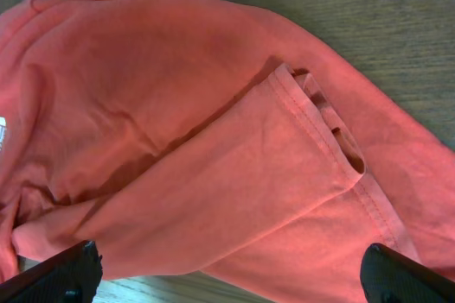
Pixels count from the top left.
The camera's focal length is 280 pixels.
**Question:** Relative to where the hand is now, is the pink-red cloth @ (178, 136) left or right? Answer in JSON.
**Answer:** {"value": "left"}

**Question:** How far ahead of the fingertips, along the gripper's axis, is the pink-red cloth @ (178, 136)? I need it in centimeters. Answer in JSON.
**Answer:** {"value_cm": 14.7}

